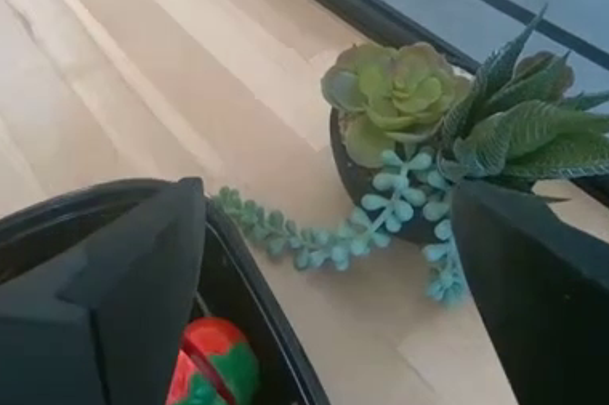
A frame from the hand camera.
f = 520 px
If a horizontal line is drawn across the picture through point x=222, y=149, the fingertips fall below it.
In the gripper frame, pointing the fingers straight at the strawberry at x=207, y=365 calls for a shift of 38 mm left and 98 mm down.
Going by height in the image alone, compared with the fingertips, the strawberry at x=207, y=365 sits lower.
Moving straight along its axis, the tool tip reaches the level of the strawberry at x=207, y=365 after 58 mm.
